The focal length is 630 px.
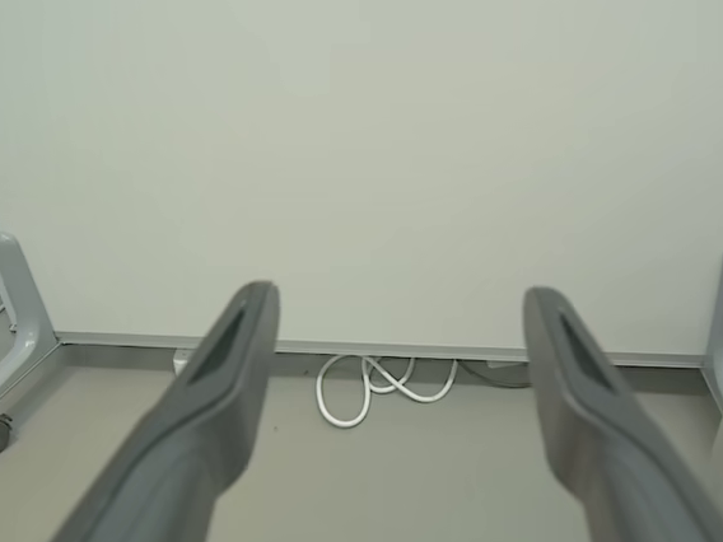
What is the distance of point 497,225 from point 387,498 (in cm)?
34.4

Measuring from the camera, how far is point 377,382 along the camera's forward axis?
35.57 inches

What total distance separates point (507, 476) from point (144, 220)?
1.848 ft

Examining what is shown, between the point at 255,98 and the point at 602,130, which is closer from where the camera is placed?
the point at 602,130

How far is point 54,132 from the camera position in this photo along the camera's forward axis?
80.3cm

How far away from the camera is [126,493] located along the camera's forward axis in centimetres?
7.0

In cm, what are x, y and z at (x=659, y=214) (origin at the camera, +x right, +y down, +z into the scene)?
(33.6, -6.4, 67.9)

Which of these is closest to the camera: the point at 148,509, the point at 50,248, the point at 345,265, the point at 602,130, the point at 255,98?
the point at 148,509

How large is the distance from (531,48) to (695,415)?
511 millimetres

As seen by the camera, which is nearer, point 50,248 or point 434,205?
point 434,205

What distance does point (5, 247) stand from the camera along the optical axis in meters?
0.90

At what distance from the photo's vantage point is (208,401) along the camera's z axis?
82 mm

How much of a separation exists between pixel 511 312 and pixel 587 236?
138 millimetres

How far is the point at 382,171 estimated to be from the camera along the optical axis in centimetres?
72.9

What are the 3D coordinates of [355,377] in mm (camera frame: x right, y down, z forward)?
(-9, 157, 921)

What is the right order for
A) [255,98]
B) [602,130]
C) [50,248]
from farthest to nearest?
1. [50,248]
2. [255,98]
3. [602,130]

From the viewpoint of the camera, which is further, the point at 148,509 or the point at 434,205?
the point at 434,205

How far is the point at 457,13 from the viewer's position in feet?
2.06

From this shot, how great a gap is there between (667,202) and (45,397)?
90.5 centimetres

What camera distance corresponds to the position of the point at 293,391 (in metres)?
0.91

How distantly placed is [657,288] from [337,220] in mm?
396

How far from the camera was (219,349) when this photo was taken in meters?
0.09

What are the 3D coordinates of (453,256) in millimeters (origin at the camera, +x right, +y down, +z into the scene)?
(113, -18, 762)
